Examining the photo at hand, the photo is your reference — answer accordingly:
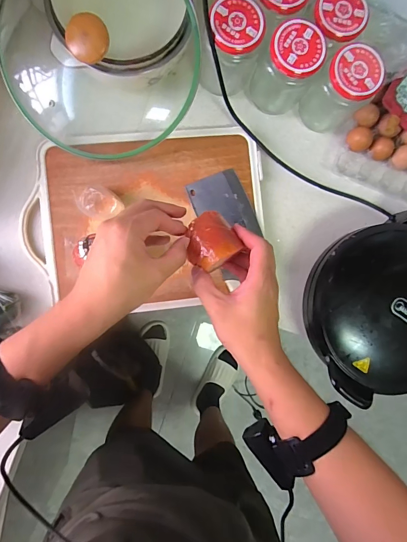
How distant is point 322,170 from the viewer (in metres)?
0.632

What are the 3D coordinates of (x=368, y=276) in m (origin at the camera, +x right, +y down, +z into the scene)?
(0.268, 0.008, 0.549)

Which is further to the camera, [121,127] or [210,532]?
[121,127]

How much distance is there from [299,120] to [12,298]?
0.592 m

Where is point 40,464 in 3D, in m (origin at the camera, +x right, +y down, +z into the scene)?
(-0.580, 0.689, 1.207)

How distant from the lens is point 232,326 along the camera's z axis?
0.355 metres

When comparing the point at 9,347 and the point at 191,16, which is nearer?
the point at 9,347

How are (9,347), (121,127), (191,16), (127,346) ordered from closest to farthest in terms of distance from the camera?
(9,347) → (191,16) → (121,127) → (127,346)

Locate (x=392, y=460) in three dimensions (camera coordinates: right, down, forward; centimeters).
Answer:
(88.7, 89.0, 159.2)

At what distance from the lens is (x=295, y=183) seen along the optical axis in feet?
2.058

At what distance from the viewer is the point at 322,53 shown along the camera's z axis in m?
0.502

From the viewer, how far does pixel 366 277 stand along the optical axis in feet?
1.798

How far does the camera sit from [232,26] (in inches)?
19.10

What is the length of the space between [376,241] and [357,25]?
1.085 ft

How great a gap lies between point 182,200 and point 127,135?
0.144 metres

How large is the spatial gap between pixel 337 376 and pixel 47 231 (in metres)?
0.532

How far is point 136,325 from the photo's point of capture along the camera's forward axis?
1.342 metres

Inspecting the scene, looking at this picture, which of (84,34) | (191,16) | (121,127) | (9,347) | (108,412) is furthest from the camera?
(108,412)

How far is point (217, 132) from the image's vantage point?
60.3cm

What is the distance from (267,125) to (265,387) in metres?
0.476

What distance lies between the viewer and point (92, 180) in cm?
57.3

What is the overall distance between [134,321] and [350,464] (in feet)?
3.642

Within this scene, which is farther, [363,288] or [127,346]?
[127,346]
